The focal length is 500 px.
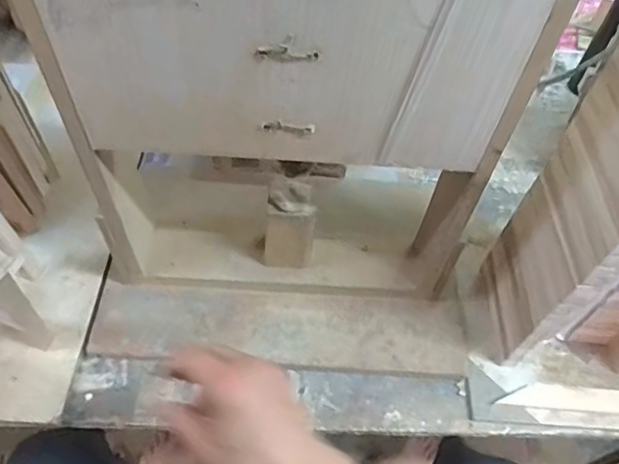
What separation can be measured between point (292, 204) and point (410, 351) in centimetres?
23.6

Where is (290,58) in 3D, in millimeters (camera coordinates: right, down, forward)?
(-14, -128, 373)

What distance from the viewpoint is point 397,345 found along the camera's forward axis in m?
0.62

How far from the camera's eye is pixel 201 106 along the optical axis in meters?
0.42

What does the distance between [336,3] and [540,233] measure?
1.155 feet

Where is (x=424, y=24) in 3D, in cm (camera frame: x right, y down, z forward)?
(7.9, -14.3, 34.9)

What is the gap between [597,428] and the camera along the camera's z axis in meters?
0.59

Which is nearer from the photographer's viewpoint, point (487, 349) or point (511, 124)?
point (511, 124)

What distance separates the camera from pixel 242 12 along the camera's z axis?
0.34 metres

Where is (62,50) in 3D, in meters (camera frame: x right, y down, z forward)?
(-0.184, -0.136, 0.376)

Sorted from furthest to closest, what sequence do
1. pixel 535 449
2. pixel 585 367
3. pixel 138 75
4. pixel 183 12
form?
pixel 535 449
pixel 585 367
pixel 138 75
pixel 183 12

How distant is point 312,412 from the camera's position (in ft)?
1.90

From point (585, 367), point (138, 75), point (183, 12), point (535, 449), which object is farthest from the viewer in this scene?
point (535, 449)

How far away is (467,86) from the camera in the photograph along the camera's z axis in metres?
0.39

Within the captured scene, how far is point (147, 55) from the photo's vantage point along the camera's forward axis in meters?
0.38

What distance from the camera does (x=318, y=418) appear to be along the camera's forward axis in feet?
1.89

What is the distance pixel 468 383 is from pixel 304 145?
1.201 feet

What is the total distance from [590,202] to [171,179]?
1.892ft

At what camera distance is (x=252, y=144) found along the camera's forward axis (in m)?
0.45

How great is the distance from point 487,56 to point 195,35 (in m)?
0.21

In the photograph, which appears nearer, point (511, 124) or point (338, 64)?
point (338, 64)

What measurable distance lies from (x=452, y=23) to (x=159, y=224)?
0.48 metres

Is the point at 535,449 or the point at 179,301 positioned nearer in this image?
the point at 179,301
